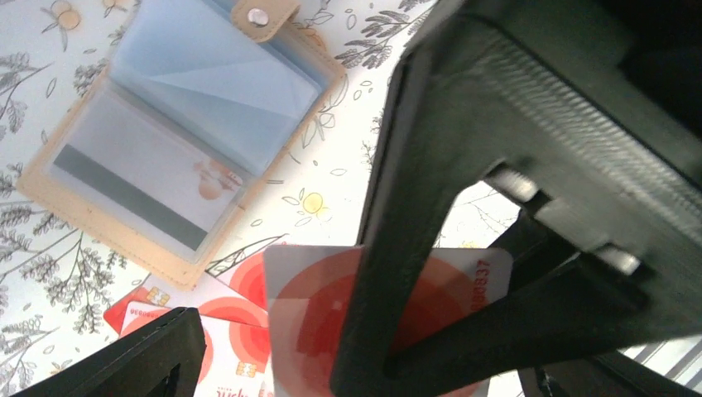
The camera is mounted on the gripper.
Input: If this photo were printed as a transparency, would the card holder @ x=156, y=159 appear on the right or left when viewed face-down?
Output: right
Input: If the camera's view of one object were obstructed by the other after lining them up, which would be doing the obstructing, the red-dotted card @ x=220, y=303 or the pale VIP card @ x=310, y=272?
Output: the pale VIP card
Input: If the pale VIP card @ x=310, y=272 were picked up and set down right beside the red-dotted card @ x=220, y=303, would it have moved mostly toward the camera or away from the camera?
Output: away from the camera
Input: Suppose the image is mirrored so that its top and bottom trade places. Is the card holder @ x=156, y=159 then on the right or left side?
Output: left
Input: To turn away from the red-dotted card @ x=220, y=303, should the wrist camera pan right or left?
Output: right
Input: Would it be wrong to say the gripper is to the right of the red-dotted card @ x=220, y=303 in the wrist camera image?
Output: no
